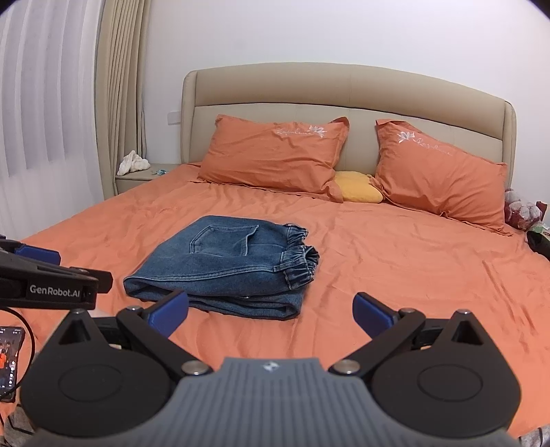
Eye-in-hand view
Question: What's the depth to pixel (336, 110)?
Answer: 44.7 in

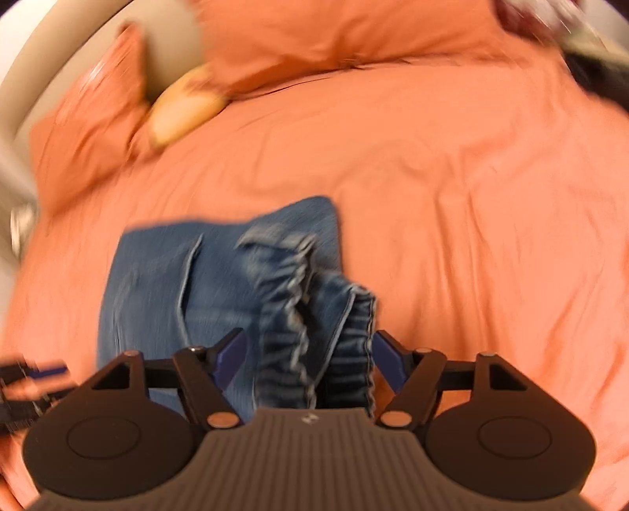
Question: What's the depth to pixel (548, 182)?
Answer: 9.4 in

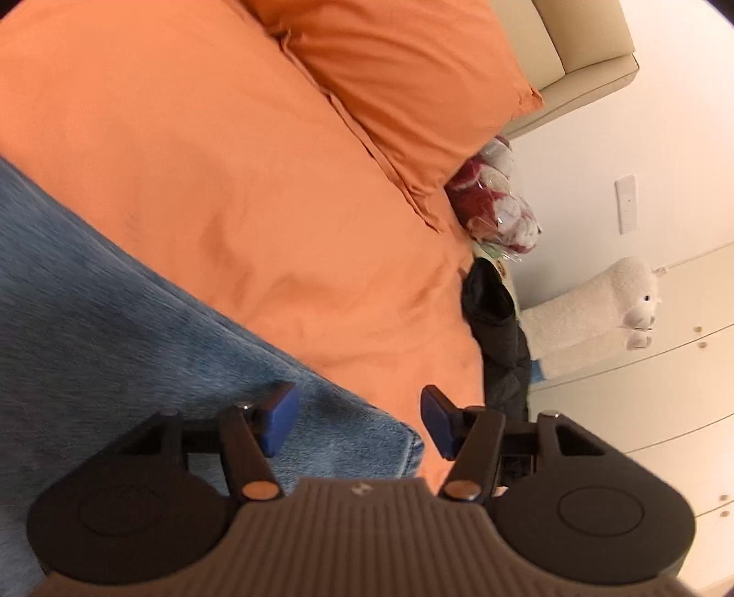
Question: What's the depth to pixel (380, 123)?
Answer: 14.0 in

